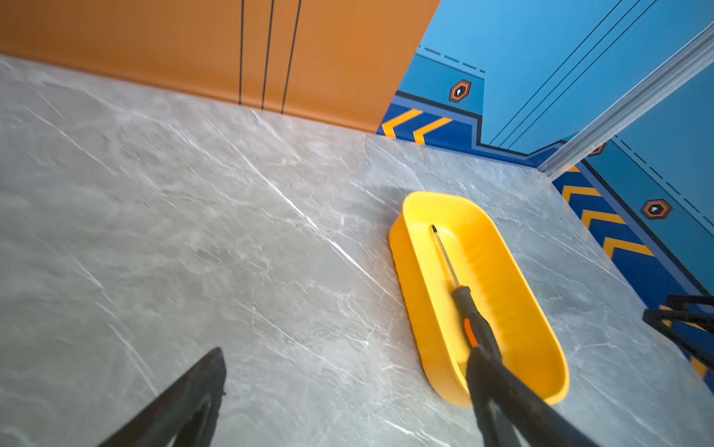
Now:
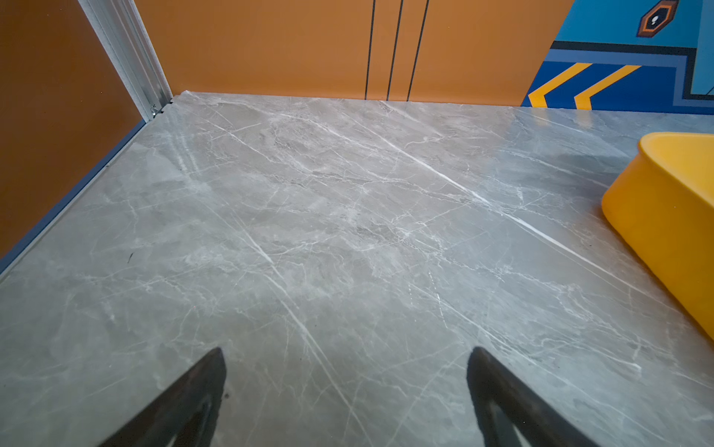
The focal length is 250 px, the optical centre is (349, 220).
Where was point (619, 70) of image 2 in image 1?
[440, 120]
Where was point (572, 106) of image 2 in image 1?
[412, 139]
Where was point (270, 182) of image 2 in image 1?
[110, 199]
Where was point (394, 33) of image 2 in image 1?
[264, 51]
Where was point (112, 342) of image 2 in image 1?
out of view
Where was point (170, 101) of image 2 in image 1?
out of view
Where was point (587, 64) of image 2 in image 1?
[420, 111]
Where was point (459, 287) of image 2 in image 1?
[273, 300]
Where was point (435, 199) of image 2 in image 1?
[275, 224]
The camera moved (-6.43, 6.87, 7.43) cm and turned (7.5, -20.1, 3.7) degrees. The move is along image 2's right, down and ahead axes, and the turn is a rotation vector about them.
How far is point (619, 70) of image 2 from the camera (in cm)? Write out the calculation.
In image 1: (440, 120)
Lens distortion: small, but non-square pixels can throw off triangulation
Depth ≈ 40.6 cm
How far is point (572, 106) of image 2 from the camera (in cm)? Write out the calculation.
In image 1: (412, 139)
Lens distortion: small, but non-square pixels can throw off triangulation
Depth ≈ 44.6 cm
